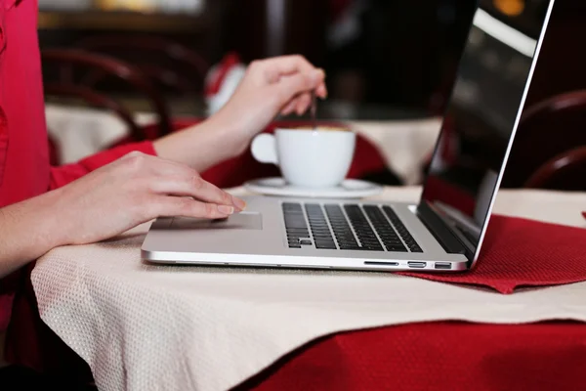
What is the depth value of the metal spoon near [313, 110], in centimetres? approx. 143.0 centimetres
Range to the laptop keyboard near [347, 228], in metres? approx. 1.062 metres
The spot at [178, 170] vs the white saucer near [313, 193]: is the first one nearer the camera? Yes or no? yes
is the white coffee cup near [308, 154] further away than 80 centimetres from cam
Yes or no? yes
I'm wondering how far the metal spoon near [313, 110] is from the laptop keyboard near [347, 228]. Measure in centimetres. approx. 39.1 centimetres
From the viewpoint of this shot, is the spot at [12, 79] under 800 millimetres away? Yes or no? no
